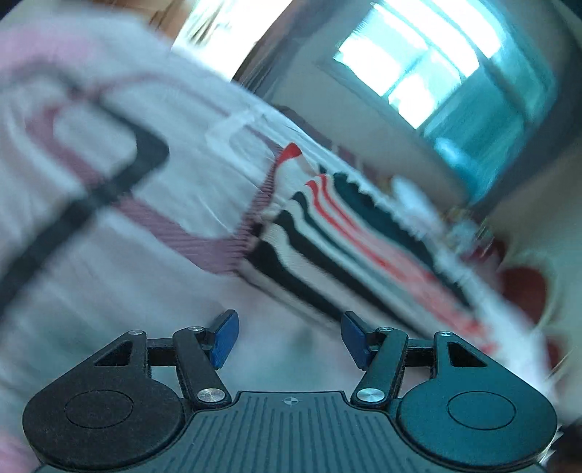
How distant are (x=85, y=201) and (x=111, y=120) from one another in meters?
0.101

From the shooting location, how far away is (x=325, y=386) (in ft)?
0.530

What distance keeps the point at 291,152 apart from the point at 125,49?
1.050 ft

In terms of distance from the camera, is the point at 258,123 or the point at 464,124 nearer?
the point at 258,123

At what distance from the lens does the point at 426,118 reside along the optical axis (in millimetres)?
1634

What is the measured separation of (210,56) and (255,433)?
3.658 metres

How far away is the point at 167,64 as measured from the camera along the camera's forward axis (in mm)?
307

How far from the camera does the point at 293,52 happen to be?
1337mm

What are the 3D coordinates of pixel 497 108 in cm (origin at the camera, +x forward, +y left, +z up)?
(146.3, -163.9, 115.2)

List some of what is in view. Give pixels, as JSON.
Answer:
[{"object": "striped sweater", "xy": [349, 240]}, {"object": "window", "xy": [418, 69]}]

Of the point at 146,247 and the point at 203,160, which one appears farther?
the point at 203,160

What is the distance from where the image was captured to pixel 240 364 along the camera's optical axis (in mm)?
138

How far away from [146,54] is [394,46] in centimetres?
179.1

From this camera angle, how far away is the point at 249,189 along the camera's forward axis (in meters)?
0.241

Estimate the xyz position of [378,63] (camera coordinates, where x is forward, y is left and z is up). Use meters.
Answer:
(1.461, -0.591, 1.304)

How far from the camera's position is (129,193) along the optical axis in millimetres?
163

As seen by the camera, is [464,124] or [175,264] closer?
[175,264]

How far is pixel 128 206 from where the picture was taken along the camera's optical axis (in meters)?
0.157
